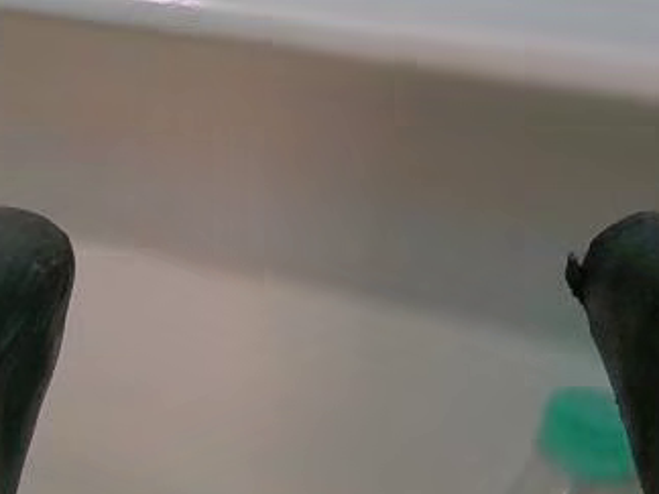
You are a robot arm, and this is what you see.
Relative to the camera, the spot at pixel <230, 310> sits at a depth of 31cm.
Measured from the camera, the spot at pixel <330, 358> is 31cm away.
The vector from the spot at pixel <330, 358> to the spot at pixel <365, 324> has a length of 2cm.
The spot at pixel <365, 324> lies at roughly 30cm from the camera.
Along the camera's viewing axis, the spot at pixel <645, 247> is 9cm out.
